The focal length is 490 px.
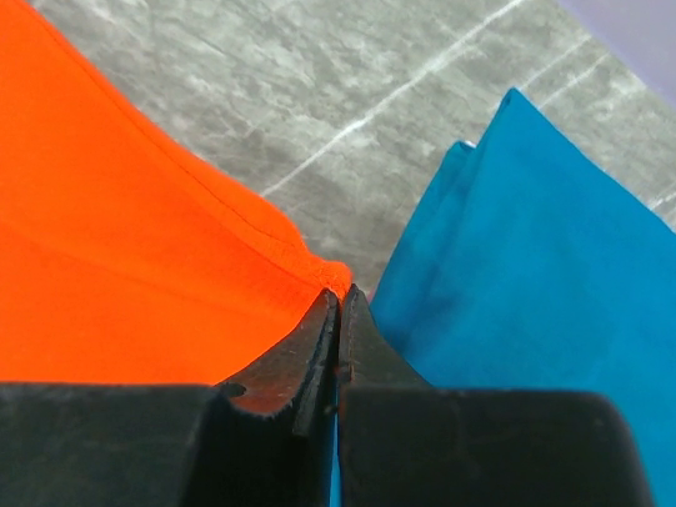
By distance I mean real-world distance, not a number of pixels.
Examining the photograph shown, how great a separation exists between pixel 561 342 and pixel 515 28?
19.5 centimetres

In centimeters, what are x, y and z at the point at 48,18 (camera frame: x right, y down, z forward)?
(-14.4, -11.7, 24.6)

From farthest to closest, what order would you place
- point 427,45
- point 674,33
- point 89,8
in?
point 674,33 → point 427,45 → point 89,8

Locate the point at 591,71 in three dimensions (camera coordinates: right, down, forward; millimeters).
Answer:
(163, -117, 303)

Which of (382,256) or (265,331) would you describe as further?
(382,256)

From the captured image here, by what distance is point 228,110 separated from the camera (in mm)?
261

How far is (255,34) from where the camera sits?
10.42 inches

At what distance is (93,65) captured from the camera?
0.249 meters

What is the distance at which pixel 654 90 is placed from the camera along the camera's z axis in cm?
31.2

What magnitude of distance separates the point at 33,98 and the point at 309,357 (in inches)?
8.43

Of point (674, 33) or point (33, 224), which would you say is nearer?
point (33, 224)

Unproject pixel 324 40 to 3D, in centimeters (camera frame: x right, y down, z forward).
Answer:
(-0.8, -11.9, 27.1)

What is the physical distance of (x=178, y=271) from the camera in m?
0.232

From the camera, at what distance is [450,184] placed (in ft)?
0.741

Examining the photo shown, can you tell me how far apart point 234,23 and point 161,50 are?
4.1 cm

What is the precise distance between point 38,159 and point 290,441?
23.1 centimetres

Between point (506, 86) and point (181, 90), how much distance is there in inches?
7.41

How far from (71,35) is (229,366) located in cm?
18.3

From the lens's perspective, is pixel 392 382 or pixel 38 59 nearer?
pixel 392 382

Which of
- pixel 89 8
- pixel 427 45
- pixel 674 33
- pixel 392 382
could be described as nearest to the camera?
pixel 392 382

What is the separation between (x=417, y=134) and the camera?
28.1 cm

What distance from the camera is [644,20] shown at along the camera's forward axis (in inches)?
12.09

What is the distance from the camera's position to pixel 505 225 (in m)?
0.214
